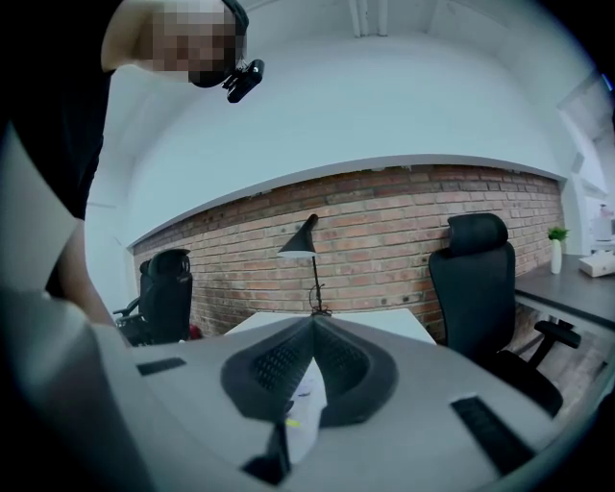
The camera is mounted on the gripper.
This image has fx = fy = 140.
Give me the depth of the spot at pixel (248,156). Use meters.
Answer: 0.678 metres.
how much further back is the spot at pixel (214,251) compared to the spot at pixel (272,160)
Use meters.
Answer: 0.269 metres.
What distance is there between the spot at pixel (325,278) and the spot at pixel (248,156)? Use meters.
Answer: 0.770 metres.
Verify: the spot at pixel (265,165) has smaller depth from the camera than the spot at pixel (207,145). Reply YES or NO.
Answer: YES.
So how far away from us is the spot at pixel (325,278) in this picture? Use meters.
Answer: 0.725 metres.
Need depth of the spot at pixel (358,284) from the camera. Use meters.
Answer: 0.684 metres.
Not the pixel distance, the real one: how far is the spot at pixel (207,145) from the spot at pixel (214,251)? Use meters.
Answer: 0.755 metres.
